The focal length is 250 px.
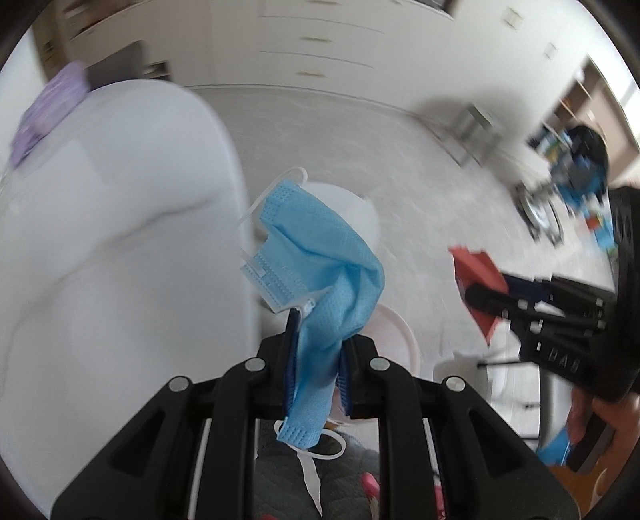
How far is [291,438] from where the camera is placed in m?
0.09

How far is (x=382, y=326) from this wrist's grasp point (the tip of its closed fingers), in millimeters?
408

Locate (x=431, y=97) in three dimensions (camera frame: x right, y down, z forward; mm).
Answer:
(880, -1238, 1404)

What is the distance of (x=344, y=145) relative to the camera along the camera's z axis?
1.36 m

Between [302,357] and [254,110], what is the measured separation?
174.8 centimetres

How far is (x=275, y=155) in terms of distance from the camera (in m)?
1.27

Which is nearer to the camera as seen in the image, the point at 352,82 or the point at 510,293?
the point at 510,293

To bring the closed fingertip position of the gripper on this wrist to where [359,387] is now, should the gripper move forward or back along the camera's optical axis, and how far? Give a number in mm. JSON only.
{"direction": "back", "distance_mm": 59}

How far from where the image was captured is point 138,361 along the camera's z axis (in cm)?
17.8

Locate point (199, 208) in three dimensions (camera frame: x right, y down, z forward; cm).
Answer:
(-12.7, -5.8, 24.5)

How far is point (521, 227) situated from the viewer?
1372mm

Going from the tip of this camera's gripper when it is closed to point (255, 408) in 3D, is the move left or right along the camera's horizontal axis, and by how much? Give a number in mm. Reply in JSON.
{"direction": "left", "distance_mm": 18}

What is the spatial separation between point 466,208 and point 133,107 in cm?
164.6

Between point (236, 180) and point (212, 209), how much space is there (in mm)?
46

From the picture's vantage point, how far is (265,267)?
0.14 m

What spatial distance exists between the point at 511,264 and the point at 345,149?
1.28 m

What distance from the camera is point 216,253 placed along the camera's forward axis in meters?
0.23

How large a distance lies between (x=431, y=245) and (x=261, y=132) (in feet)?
3.86

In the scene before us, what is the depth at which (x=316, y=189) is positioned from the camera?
66.3 centimetres

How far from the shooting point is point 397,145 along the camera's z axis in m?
1.44

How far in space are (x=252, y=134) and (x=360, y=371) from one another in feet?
5.03

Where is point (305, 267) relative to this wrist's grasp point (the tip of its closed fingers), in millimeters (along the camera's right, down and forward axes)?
(-5, -32, -5)

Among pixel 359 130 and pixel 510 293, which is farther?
pixel 359 130

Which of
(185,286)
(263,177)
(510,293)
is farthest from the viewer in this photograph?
(263,177)

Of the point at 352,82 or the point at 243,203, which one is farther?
the point at 352,82

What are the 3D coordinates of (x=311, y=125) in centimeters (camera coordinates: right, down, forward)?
(-2.8, -86.9, 140.7)

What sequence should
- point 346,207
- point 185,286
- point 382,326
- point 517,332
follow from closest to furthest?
1. point 517,332
2. point 185,286
3. point 382,326
4. point 346,207
